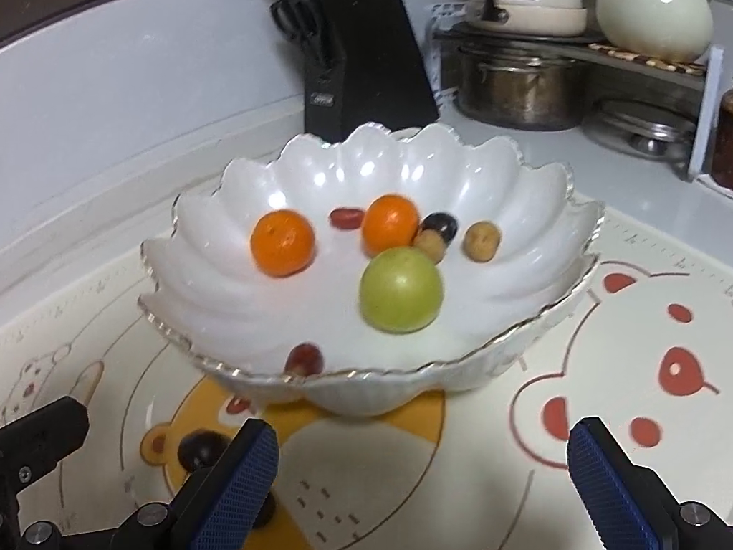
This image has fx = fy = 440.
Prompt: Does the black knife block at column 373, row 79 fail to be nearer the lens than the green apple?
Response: yes

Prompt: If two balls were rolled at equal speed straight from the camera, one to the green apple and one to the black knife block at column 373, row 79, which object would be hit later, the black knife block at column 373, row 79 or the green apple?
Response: the black knife block

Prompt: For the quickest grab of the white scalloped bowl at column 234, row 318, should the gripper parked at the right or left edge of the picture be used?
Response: left

